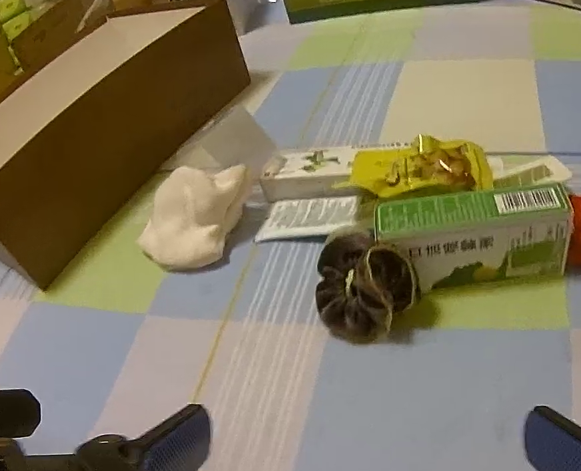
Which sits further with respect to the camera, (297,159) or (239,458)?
(297,159)

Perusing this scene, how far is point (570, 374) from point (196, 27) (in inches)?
18.30

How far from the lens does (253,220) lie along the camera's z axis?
1.337 ft

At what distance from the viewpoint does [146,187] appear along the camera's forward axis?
0.494 metres

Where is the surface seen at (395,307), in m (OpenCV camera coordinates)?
(0.060, 0.041, 0.282)

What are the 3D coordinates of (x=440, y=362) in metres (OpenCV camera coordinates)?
(0.085, 0.073, 0.271)

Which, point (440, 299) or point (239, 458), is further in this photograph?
point (440, 299)

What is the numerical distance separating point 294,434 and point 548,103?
1.211 feet

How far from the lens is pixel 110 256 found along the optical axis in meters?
0.429

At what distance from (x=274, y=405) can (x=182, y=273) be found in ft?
0.476

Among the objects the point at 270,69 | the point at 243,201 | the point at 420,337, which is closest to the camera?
the point at 420,337

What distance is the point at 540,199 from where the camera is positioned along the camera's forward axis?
0.858ft

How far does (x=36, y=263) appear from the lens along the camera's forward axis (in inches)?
16.24

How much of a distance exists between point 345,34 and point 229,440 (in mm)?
523

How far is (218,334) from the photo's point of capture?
1.091 feet

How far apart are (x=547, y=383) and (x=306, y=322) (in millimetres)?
154

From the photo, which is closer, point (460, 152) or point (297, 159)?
point (460, 152)

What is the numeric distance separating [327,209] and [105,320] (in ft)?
0.639

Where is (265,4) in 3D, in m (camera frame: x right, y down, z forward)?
(-0.053, -0.393, 0.787)

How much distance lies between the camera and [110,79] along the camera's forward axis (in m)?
0.428

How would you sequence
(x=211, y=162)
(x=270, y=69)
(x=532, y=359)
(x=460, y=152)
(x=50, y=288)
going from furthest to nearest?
(x=270, y=69)
(x=211, y=162)
(x=50, y=288)
(x=460, y=152)
(x=532, y=359)

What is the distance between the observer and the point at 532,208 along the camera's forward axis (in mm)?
259

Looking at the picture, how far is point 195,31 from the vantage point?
49.1 centimetres
